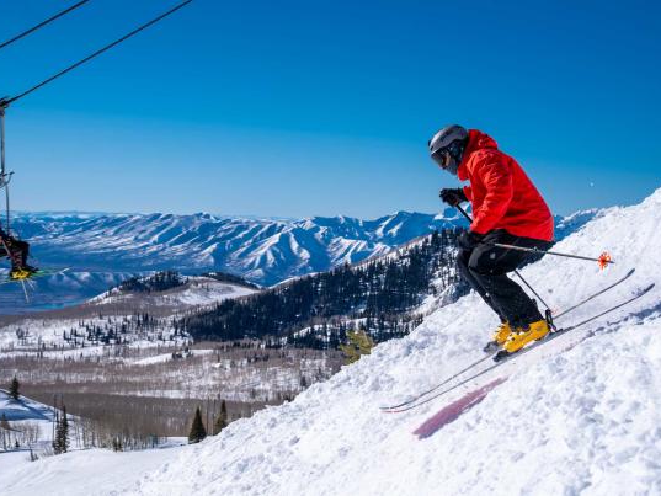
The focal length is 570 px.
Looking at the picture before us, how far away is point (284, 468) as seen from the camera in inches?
498

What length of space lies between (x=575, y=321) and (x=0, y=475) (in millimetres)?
48174

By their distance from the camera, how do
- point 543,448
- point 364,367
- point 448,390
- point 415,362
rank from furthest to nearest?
point 364,367
point 415,362
point 448,390
point 543,448

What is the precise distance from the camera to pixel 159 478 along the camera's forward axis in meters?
17.2

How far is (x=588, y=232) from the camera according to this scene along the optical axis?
20.7 meters

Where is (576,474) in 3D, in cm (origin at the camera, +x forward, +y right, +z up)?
(616, 262, -241)

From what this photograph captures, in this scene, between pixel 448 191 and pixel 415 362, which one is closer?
pixel 448 191

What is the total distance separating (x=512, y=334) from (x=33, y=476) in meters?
33.5

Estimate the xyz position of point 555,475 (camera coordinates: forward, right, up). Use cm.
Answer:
(631, 246, -248)

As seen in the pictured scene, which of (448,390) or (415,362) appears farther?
(415,362)

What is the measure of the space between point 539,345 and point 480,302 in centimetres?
751

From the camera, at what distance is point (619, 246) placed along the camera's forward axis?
16534 mm

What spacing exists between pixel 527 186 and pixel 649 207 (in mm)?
11378

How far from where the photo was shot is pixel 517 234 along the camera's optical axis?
29.2ft

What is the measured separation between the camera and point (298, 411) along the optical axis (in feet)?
54.4

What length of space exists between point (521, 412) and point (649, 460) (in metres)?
2.21

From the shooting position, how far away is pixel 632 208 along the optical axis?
20606 millimetres

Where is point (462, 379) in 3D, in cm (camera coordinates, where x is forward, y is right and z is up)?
(1101, 252, -252)

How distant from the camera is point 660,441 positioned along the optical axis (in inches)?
236

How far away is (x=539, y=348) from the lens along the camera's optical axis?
386 inches

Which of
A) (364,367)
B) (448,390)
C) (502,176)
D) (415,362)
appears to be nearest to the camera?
(502,176)

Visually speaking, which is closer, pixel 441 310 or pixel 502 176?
pixel 502 176

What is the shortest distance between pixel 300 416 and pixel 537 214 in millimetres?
9496
